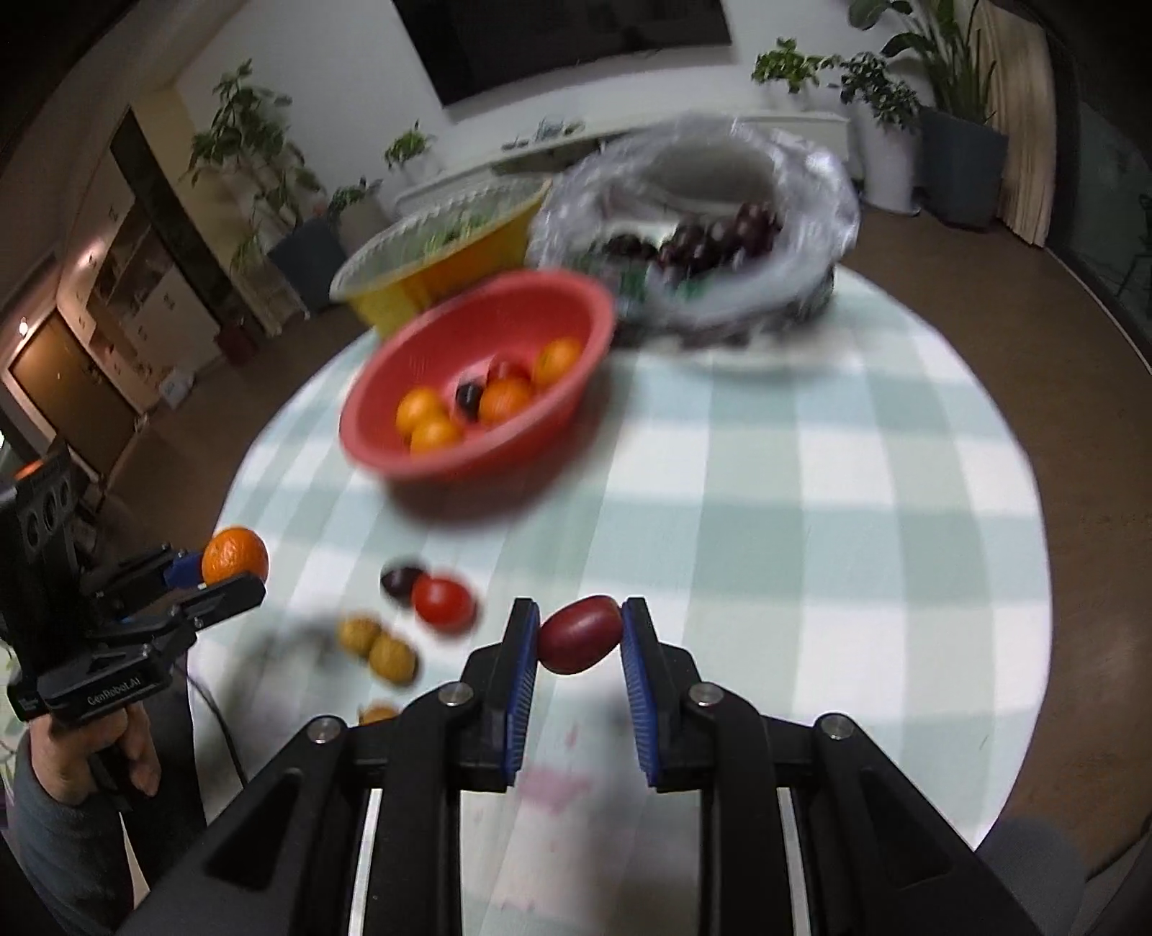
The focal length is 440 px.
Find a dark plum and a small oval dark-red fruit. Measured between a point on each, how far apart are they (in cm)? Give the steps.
Dark plum: at (399, 582), depth ≈ 22.1 cm
Small oval dark-red fruit: at (579, 634), depth ≈ 11.4 cm
Gap in the image plane ≈ 9.6 cm
Depth gap = 22.1 − 11.4 = 10.7 cm
Distance = √(gap in the image plane² + depth gap²) = √(9.6² + 10.7²) = 14.4 cm
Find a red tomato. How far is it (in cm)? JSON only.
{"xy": [443, 602], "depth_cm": 20.3}
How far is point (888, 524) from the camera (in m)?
0.183
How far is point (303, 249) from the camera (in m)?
1.747
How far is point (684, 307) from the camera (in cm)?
23.9
